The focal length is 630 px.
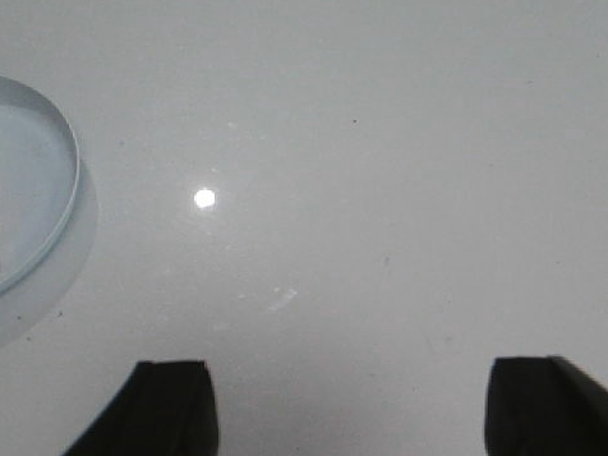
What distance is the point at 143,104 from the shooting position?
461mm

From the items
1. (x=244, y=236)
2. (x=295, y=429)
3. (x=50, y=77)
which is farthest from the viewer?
(x=50, y=77)

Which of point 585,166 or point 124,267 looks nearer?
point 124,267

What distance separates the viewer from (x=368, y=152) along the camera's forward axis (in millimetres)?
436

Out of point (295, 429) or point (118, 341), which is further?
point (118, 341)

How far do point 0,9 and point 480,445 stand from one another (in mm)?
472

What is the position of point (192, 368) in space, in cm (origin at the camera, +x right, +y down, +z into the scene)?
(-1.9, 2.4, 10.8)

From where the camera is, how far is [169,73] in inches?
18.69

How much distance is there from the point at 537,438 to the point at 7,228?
393mm

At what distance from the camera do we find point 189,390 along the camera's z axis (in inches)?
4.03

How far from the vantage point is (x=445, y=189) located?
1.381 feet

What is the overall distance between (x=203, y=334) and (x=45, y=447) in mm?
101

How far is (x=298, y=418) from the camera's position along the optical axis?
35.1cm

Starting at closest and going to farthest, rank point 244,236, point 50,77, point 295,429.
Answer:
point 295,429 < point 244,236 < point 50,77

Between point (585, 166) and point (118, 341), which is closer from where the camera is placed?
point (118, 341)

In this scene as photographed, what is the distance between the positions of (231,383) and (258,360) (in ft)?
0.07

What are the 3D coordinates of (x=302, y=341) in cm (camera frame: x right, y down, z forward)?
(-0.1, 6.7, 37.2)

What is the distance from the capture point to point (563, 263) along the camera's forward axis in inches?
15.47

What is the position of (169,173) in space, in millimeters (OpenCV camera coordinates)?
(-91, -37, 432)

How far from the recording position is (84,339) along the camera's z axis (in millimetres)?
377

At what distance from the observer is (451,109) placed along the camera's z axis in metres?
0.45

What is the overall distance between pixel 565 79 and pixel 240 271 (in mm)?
281

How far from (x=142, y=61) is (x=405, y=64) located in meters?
0.20
